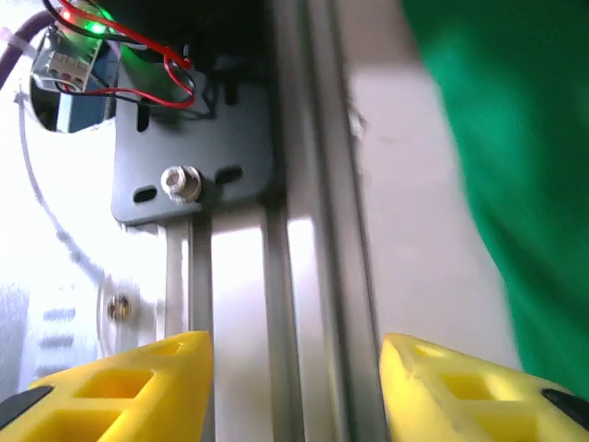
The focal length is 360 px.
Question: how far away is the metal rail located at [304, 239] from the camera in this shot
(in inches) Answer in JSON.
Answer: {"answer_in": 4.7}

Question: Find the depth of the point at [434, 40]. (in inches) Answer in JSON.
Answer: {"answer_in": 4.7}

Question: please estimate depth for the point at [294, 362]
(in inches) Answer in JSON.
Answer: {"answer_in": 4.4}

Question: Which one's nearer, the point at [320, 359] or the point at [148, 255]? Answer in JSON.
Answer: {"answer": "point at [320, 359]"}

Question: closest to cam between the point at [56, 261] and the point at [574, 54]? Answer in JSON.
Answer: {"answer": "point at [574, 54]"}

Question: Between the metal rail located at [304, 239] and the point at [320, 359], what's the distance? (in inches) Answer in JSON.
Answer: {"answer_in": 1.5}

Question: What's the depth to the point at [309, 289]? (in inches) Answer in JSON.
Answer: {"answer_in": 4.5}

